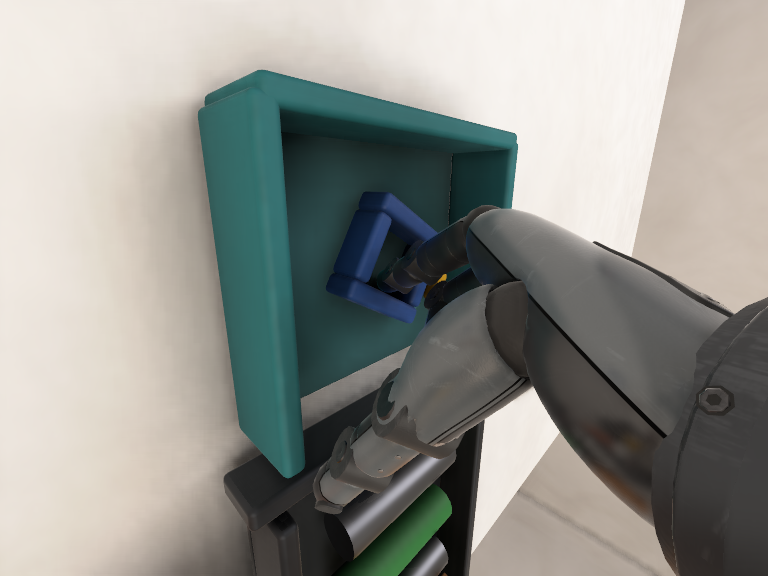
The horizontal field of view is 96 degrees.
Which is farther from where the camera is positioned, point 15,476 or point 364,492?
point 364,492

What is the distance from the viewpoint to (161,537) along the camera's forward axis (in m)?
0.152

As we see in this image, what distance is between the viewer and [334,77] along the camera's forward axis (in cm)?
16.8

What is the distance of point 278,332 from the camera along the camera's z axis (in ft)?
0.389

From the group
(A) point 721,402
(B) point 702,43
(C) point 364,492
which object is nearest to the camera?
(A) point 721,402

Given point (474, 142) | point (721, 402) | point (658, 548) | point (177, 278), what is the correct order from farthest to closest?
point (658, 548) → point (474, 142) → point (177, 278) → point (721, 402)

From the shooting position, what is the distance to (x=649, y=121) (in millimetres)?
692

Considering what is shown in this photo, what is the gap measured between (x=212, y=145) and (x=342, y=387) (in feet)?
0.494

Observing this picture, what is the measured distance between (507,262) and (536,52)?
1.018ft

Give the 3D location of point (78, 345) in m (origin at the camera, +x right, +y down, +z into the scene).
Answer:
(-0.105, 0.020, 0.118)

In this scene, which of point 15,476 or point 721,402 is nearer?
point 721,402

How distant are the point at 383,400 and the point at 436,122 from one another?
0.400 ft

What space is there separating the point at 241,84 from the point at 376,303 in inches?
4.52

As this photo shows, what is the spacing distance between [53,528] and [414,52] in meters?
0.274

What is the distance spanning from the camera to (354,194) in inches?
7.32

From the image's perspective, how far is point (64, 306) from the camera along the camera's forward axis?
114mm

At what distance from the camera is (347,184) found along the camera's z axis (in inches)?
7.14

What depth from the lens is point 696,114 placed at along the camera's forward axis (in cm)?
168.0

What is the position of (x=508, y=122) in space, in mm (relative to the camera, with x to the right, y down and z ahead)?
(107, -142, 295)

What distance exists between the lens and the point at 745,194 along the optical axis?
5.310 ft

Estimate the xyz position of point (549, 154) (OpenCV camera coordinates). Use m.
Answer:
(0.178, -0.144, 0.371)

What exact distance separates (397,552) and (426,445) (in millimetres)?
180

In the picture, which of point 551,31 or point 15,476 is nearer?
point 15,476
